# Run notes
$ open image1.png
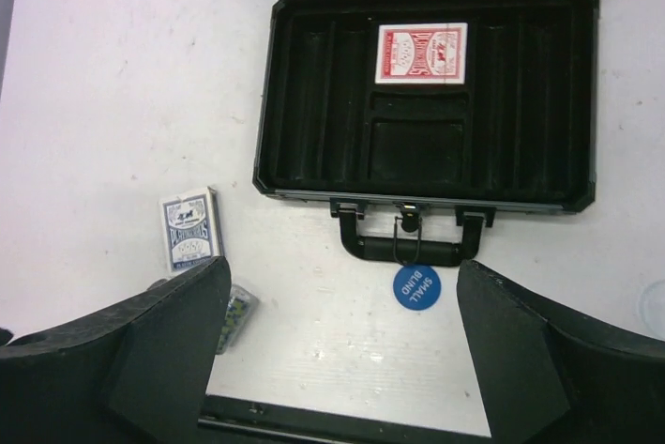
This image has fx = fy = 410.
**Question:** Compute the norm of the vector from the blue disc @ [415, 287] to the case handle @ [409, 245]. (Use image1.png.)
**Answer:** 4.8 cm

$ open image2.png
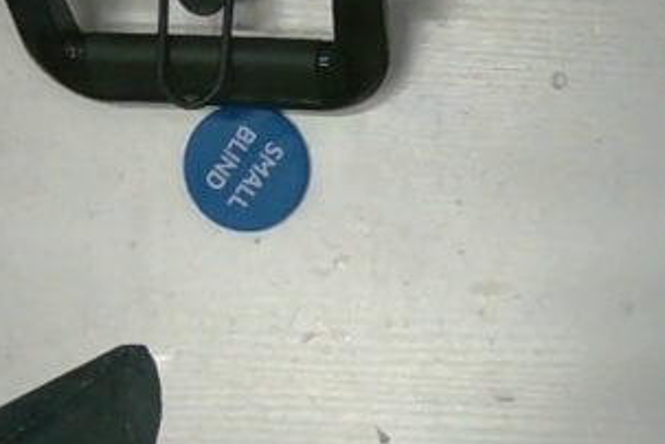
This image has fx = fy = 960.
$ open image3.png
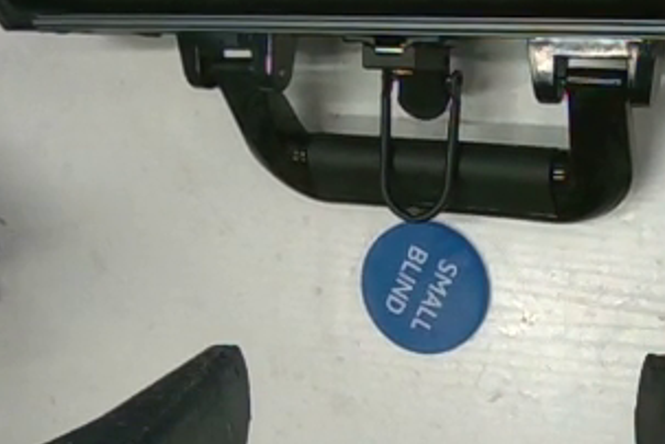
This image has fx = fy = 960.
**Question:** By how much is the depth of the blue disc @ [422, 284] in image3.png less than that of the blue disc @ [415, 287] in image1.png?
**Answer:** 7.7 cm

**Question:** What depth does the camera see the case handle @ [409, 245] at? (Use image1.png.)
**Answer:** 40.5 cm

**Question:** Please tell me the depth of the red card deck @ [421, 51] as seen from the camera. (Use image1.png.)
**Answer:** 41.3 cm

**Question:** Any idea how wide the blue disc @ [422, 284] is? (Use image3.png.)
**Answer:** 4.9 cm

